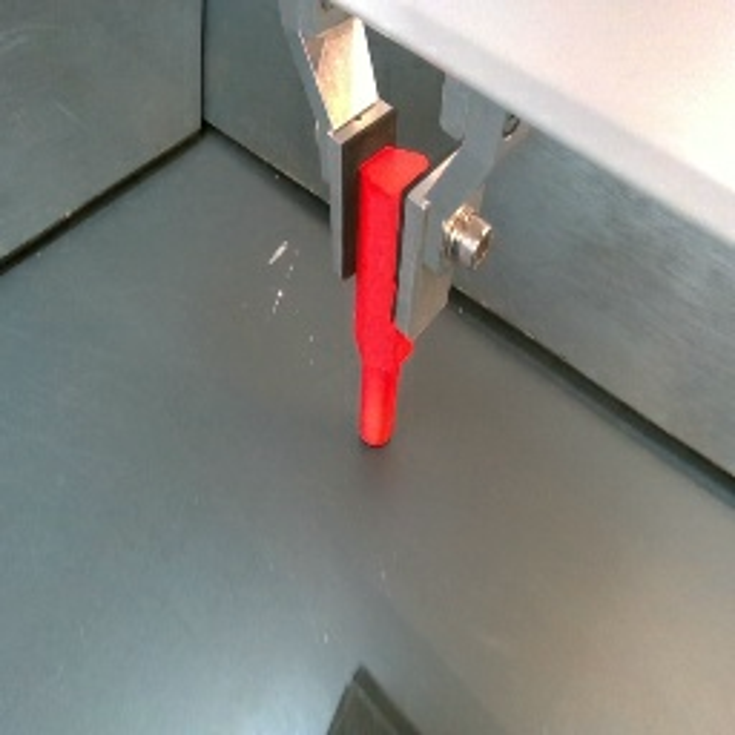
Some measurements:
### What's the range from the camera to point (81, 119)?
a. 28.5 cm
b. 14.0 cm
a. 28.5 cm

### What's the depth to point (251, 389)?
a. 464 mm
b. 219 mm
b. 219 mm

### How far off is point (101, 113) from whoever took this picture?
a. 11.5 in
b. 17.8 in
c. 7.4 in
a. 11.5 in

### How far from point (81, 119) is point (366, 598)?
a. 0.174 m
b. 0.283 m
b. 0.283 m

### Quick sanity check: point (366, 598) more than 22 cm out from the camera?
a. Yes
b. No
b. No

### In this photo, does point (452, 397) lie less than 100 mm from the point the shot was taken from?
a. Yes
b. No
b. No

